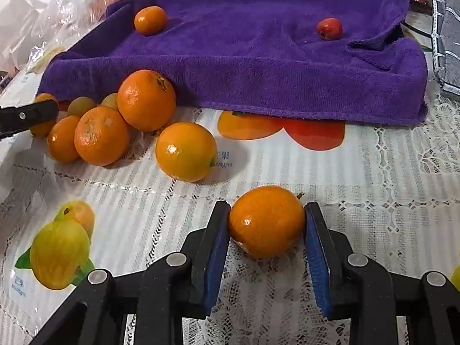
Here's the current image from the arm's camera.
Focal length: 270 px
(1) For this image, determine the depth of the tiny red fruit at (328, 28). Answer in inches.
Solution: 8.5 inches.
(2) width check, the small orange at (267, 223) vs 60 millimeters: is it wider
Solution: Nope.
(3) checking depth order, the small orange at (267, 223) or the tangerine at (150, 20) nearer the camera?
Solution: The small orange.
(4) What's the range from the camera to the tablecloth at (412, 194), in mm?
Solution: 129 millimeters.
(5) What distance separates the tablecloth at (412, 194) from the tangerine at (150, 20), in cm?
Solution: 30.5 centimeters.
